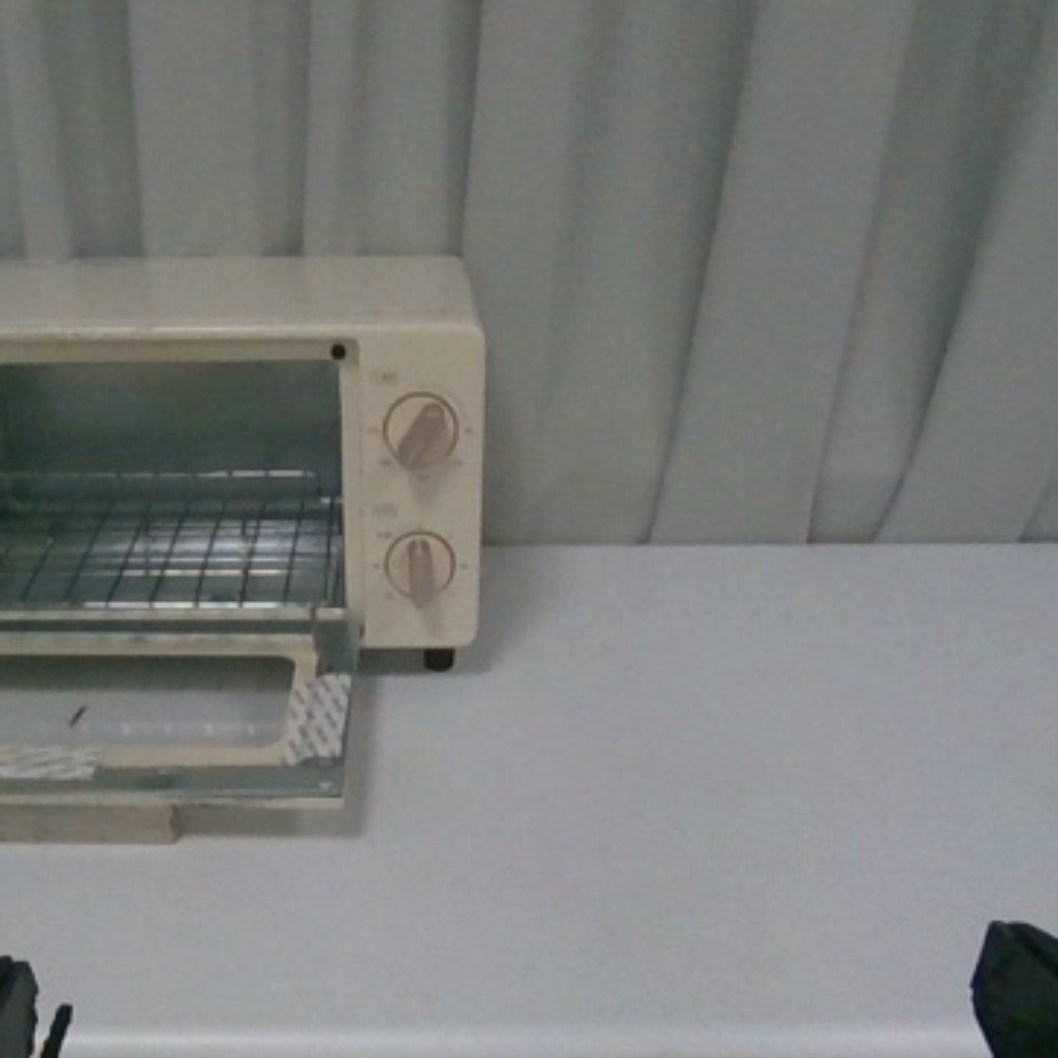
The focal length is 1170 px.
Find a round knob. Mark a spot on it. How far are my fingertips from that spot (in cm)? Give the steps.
Where the fingertips would meet: pixel (457, 965), depth ≈ 10.0 cm
Round knob: pixel (419, 425), depth ≈ 58.4 cm
Forward = object depth − fingertip depth = 58.4 − 10.0 = 48.4 cm
Right of the fingertips ≈ 1.9 cm
Down from the fingertips ≈ -16.2 cm
Straight-line distance = √(forward² + right² + down²) = √(48.4² + 1.9² + (-16.2)²) = 51.1 cm
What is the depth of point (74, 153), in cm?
69.7
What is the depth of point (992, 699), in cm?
66.1
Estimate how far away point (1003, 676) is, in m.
0.69
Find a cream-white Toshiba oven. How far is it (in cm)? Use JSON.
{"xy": [127, 501], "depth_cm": 78.4}
